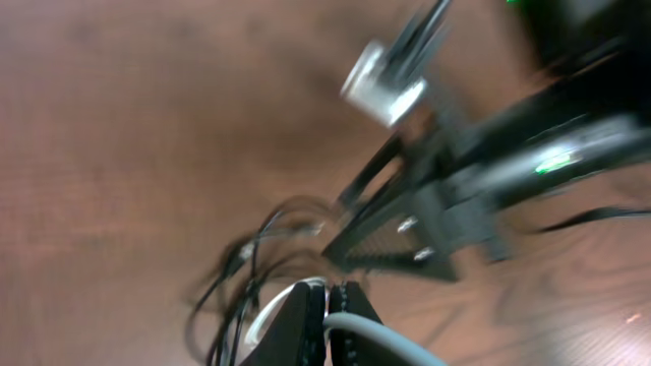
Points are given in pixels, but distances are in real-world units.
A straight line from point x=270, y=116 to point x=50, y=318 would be 0.304 metres long.
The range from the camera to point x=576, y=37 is 0.149 metres.
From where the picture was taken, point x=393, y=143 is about 0.244 metres away.
